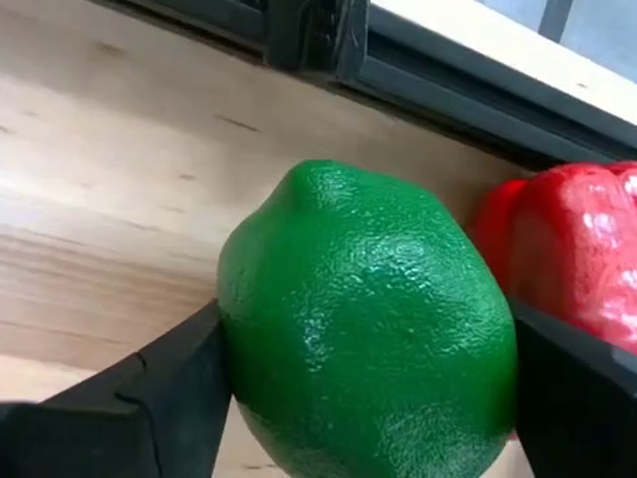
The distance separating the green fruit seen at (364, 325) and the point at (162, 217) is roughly 8 cm.
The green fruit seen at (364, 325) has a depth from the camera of 7 cm.
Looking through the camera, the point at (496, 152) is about 15 cm away.
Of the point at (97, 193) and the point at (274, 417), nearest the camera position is the point at (274, 417).
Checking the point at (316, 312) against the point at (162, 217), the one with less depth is the point at (316, 312).
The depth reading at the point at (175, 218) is 12 cm.
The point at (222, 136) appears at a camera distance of 12 cm.
